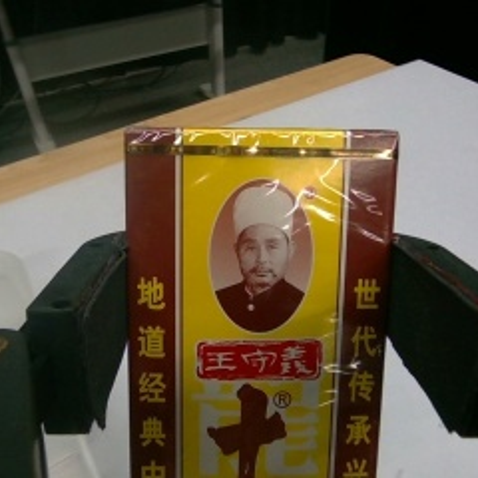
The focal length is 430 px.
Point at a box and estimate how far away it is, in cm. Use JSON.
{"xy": [259, 204], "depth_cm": 8.5}
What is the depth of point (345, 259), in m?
0.088
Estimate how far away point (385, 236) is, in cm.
8.8
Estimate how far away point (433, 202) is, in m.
0.346
